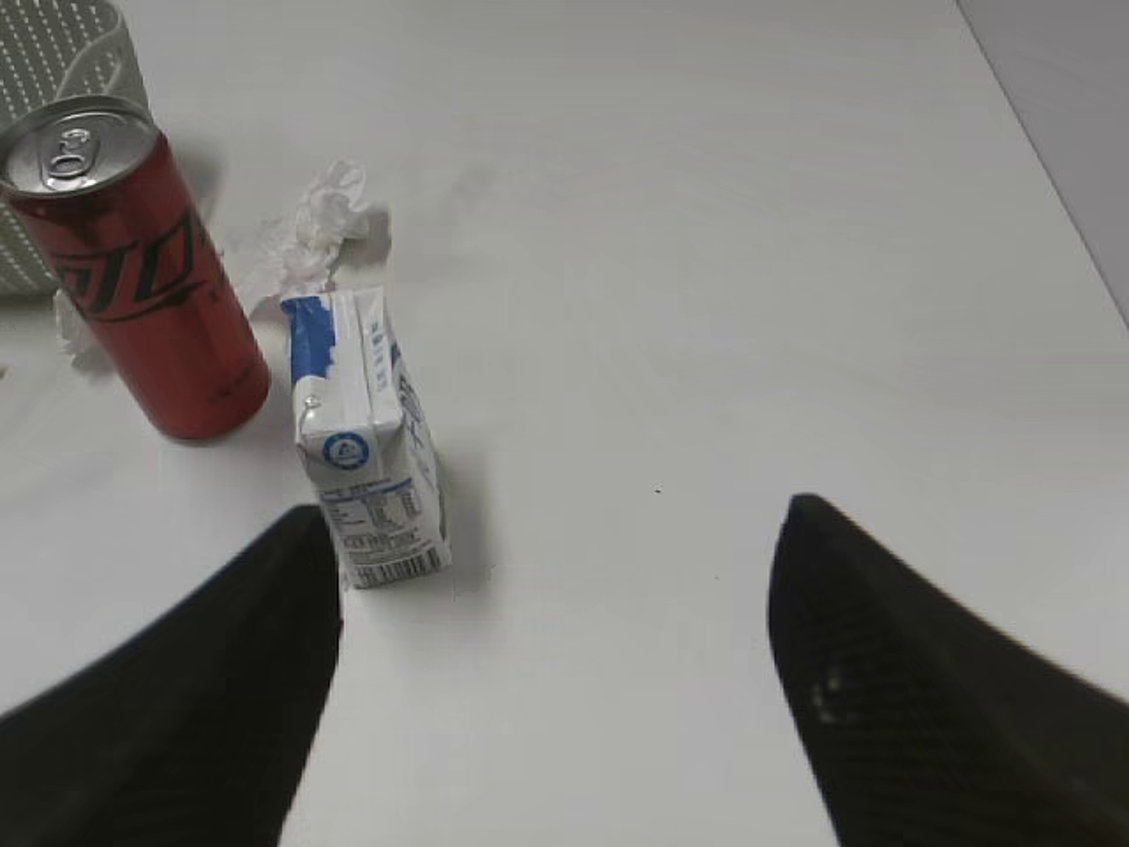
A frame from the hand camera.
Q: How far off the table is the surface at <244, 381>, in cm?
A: 2.4 cm.
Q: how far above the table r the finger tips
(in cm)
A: 19.6 cm.
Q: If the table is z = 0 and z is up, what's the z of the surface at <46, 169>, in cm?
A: 13.6 cm.
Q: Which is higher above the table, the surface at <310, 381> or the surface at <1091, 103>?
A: The surface at <310, 381>.
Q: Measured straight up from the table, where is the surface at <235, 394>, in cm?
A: 2.2 cm.
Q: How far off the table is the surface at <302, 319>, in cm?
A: 10.0 cm.
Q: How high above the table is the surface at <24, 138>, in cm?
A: 13.8 cm.
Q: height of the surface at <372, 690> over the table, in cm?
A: 0.0 cm.
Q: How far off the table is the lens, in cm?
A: 30.6 cm.
